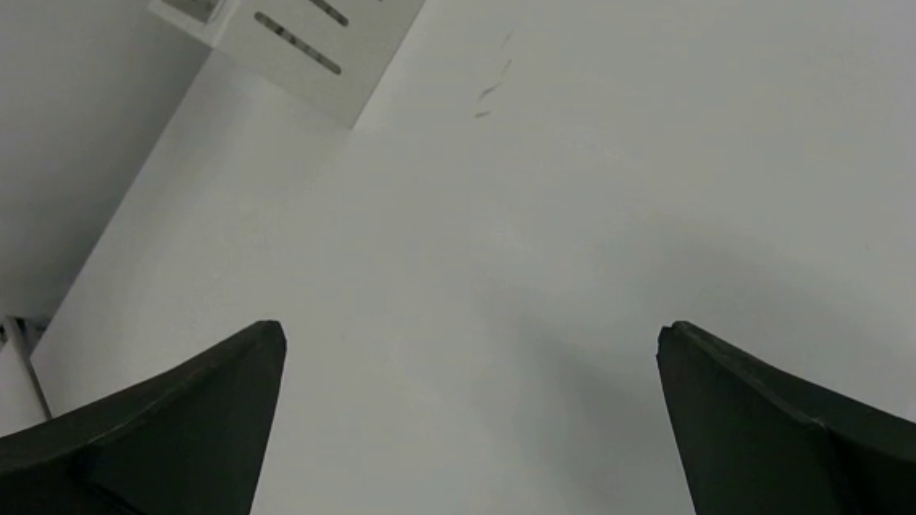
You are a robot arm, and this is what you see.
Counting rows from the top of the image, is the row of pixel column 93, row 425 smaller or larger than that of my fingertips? larger
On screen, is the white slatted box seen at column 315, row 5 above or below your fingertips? above
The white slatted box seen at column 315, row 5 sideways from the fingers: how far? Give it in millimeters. left by 107
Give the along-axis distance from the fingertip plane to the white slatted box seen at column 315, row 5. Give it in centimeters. 32.0
